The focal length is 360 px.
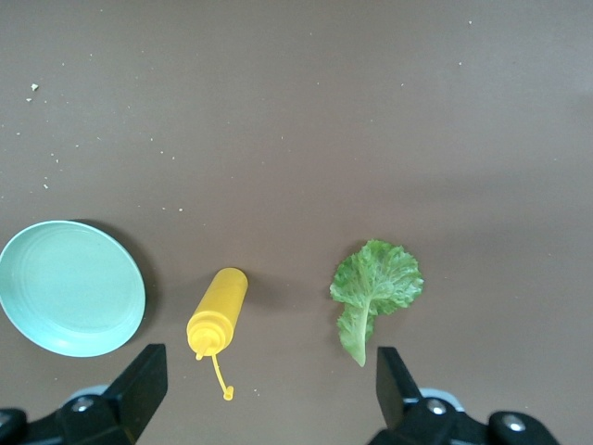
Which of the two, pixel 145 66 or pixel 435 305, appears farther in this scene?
pixel 435 305

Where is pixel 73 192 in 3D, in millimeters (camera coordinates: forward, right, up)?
(469, -297, 42)

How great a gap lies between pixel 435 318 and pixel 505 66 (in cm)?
34.1

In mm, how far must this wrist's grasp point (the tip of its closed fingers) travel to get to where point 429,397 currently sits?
76

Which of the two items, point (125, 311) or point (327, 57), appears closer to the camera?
point (327, 57)

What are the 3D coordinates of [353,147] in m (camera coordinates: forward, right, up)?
(0.454, 0.069, 0.097)

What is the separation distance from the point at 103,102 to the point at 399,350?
20.61 inches

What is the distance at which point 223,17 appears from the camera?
0.417 metres

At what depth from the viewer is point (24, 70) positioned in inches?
17.02

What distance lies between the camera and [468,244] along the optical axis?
0.484m

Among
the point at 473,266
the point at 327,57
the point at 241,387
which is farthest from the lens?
the point at 241,387

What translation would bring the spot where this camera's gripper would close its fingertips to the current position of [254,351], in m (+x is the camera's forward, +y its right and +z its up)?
(0.363, -0.055, -0.128)

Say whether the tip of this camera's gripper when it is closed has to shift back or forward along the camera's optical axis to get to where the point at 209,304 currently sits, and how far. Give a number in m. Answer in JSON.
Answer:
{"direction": "forward", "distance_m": 0.219}

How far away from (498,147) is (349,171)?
19.0 centimetres

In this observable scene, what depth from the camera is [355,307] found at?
0.487 meters

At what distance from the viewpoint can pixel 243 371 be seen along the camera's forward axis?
0.535m

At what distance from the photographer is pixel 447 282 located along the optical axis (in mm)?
498

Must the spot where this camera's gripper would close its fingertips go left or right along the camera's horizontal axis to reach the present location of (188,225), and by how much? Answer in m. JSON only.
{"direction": "left", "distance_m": 0.137}

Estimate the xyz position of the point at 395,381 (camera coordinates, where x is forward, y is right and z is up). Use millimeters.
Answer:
(120, 32, -53)

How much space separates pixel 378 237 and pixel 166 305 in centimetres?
31.2

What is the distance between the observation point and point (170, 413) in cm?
55.4

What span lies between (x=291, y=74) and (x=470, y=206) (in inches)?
11.24

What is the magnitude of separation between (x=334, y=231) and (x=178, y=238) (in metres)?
0.211

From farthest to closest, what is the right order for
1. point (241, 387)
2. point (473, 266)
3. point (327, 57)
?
point (241, 387) → point (473, 266) → point (327, 57)

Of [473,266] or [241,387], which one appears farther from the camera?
[241,387]

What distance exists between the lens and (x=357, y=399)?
1.793ft

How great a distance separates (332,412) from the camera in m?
0.552
